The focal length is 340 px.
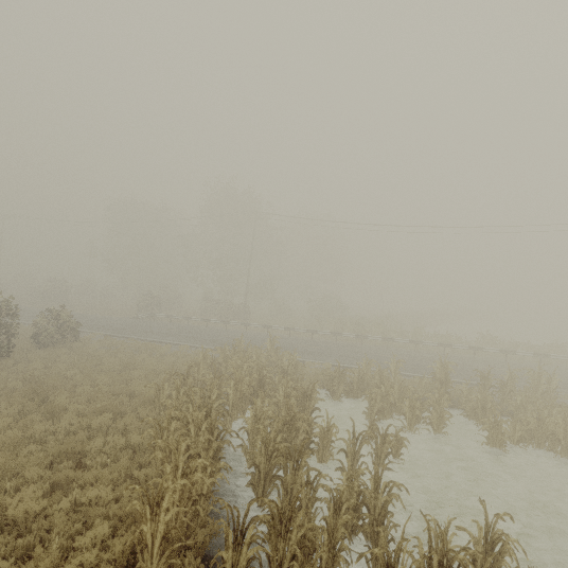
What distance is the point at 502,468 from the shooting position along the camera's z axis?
10.6 meters

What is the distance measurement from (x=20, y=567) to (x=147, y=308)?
3036 cm

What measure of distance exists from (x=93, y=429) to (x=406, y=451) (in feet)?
32.5

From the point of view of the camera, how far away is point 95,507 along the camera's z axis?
659 cm

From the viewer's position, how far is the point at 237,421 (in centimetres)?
1208

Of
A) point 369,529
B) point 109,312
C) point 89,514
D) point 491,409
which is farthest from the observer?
point 109,312

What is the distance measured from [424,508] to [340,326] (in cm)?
2111

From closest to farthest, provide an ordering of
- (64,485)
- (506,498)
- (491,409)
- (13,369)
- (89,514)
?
(89,514) < (64,485) < (506,498) < (491,409) < (13,369)

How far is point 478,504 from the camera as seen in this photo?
342 inches

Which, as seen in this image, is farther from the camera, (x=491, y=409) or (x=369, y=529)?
(x=491, y=409)

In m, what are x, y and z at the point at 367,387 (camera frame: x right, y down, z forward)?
(3.91, 4.86, 15.73)

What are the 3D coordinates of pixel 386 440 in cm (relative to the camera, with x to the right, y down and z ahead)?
(282, 432, 921)

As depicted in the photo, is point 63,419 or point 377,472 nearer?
point 377,472

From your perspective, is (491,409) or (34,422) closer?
(34,422)

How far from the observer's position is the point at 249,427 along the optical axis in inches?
347

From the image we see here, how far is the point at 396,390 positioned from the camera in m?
13.1

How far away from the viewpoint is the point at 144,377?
14666 mm
